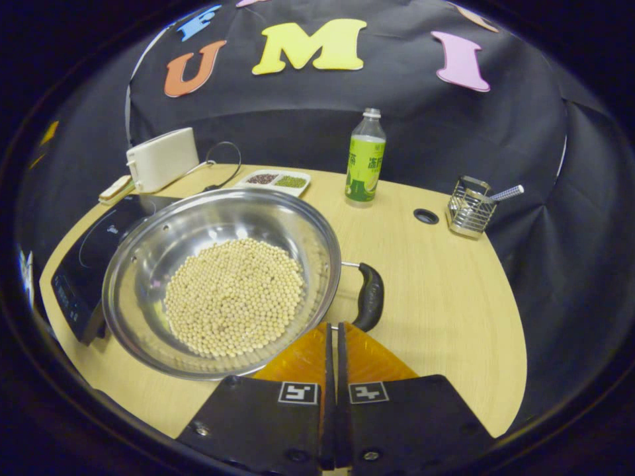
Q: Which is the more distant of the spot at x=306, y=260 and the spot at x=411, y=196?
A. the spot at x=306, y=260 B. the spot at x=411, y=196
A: B.
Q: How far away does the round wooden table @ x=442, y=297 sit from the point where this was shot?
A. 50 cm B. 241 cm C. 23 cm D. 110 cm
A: C.
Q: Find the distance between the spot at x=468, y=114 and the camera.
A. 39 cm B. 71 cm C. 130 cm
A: A.
